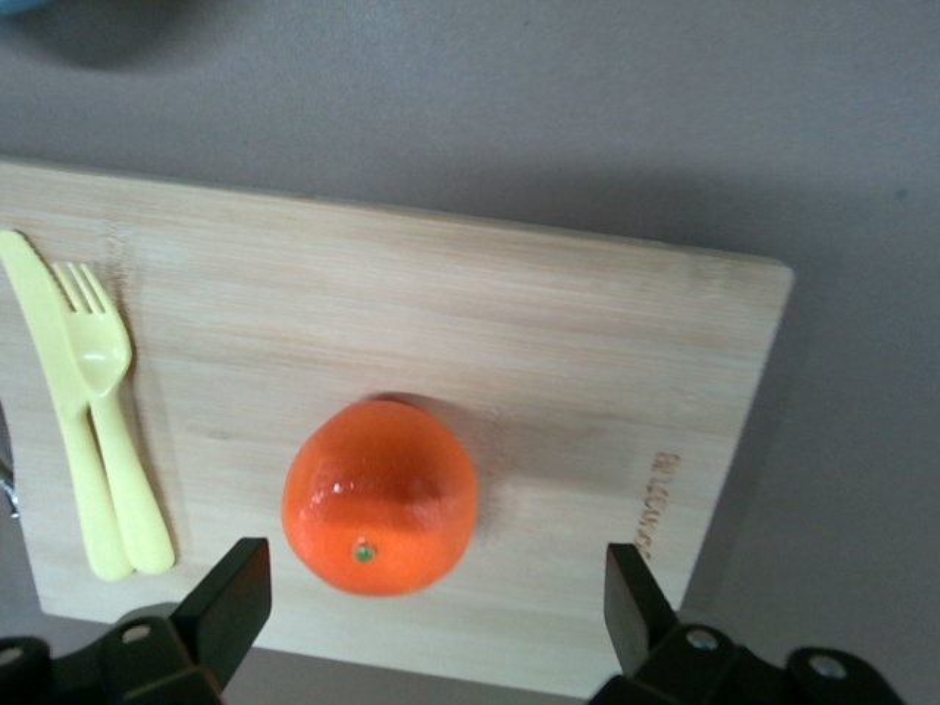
To get to the orange @ (x=379, y=488), what vertical direction in the photo does the wooden cutting board @ (x=592, y=363) need to move in?
=> down
If the robot picked up the wooden cutting board @ (x=592, y=363), which horizontal direction would it need to carry it to reach the orange @ (x=379, y=488)?
=> left
Is the orange @ (x=379, y=488) narrow enough for a 30 mm grip? Return a boolean.
=> false
